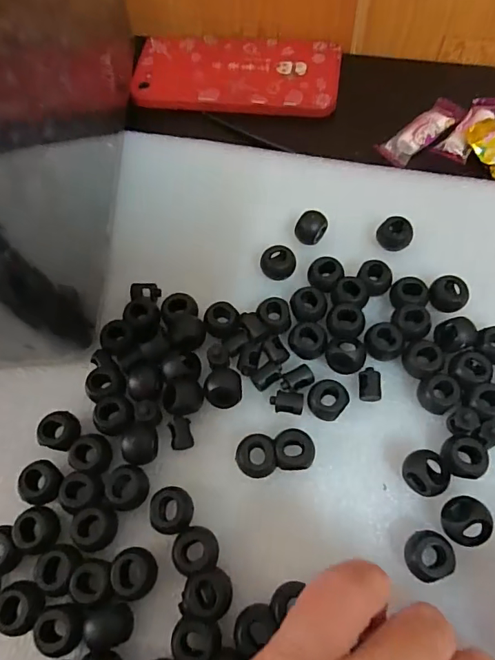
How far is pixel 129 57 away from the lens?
12.48 inches

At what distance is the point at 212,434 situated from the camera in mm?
206

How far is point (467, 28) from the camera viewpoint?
30.0 cm

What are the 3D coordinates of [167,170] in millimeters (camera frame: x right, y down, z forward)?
(-49, -96, 279)

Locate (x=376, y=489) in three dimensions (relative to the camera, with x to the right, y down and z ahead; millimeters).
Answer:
(54, 67, 193)

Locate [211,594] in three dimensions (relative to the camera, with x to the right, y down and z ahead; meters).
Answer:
(-0.013, 0.098, 0.171)

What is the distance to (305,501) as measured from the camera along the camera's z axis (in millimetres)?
193

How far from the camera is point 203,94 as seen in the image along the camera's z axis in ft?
1.002

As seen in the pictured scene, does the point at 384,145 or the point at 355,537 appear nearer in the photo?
the point at 355,537

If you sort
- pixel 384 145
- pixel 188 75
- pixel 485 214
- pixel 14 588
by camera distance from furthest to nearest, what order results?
pixel 188 75, pixel 384 145, pixel 485 214, pixel 14 588

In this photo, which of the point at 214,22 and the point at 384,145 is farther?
the point at 214,22

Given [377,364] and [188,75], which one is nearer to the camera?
[377,364]

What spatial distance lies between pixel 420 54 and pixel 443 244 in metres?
0.168

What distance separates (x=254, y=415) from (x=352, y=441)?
0.045 metres

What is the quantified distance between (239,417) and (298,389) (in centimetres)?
2.9

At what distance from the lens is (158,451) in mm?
204

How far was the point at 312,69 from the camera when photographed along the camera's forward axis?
0.310m

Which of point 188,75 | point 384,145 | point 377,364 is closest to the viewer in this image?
point 377,364

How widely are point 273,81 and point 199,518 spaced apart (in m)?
0.272

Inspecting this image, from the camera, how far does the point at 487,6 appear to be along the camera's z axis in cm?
28.7

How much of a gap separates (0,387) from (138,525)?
9.7cm

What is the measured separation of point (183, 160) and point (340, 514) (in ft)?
0.708

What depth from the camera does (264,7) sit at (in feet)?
1.067
